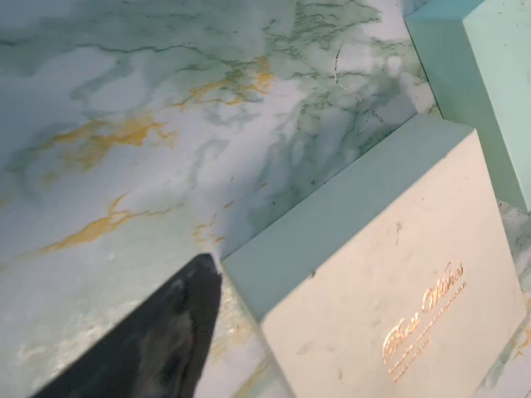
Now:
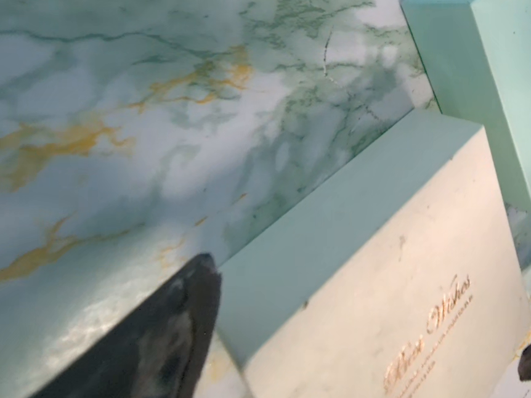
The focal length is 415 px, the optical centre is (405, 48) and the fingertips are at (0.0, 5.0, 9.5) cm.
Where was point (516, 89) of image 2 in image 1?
[508, 97]
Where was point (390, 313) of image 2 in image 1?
[388, 290]
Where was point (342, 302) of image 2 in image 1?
[344, 276]
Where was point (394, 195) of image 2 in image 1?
[392, 187]
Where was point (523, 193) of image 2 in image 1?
[516, 192]
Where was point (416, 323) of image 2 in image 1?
[411, 301]
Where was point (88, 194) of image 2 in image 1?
[140, 177]
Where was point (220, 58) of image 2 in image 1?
[246, 66]
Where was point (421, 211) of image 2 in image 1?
[417, 202]
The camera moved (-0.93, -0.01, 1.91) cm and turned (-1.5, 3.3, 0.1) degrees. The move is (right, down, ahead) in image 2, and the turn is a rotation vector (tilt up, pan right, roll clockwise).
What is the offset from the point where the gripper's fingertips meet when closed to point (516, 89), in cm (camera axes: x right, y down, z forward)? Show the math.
In image 1: (508, 97)
Lens distortion: small
Corrected for the turn = (508, 97) rotated by (1.5, -3.3, -0.1) degrees = (483, 85)
Disparity in x = 483 - 516 = -33 px
Pixels from centre = 483 - 405 = 78 px
Depth = (focal length × move right - pixels from centre × move ahead) / disparity = (415 × (-0.93) - 78 × 1.91) / (-33) = (-385.95 - 148.98) / (-33) = -534.93 / (-33) = 16.2 cm
Right of the camera = (x - centre x) × depth / focal length = (516 - 405) × 16.2 / 415 = 4.3 cm
Down from the camera = (y - centre y) × depth / focal length = (89 - 48) × 16.2 / 415 = 1.6 cm
Offset = (right, down, depth) - fingertips = (4.3, 1.6, 16.2) - (0.0, 5.0, 9.5) = (4.3, -3.4, 6.7) cm
Between the fingers? no
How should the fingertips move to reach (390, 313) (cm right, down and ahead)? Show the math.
In image 1: (388, 290)
Lens distortion: small
Corrected for the turn = (388, 290) rotated by (1.5, -3.3, -0.1) degrees = (365, 277)
Disparity in y = 277 - 313 = -36 px
Pixels from centre = 277 - 48 = 229 px
Depth = (focal length × move down - pixels from centre × move ahead) / disparity = (415 × (-0.01) - 229 × 1.91) / (-36) = (-4.15 - 437.39) / (-36) = -441.54 / (-36) = 12.3 cm
Right of the camera ≈ -0.5 cm
Down from the camera ≈ 7.4 cm
Offset = (right, down, depth) - fingertips = (-0.5, 7.4, 12.3) - (0.0, 5.0, 9.5) = (-0.5, 2.4, 2.8) cm
Between the fingers? no
